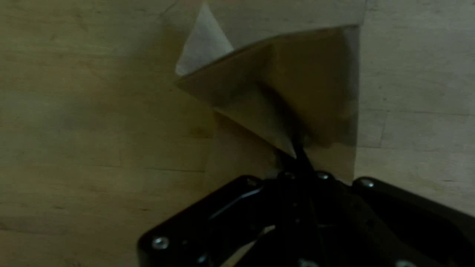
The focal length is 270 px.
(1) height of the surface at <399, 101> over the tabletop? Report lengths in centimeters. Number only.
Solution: 0.0
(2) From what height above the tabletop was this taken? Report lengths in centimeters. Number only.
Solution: 16.5
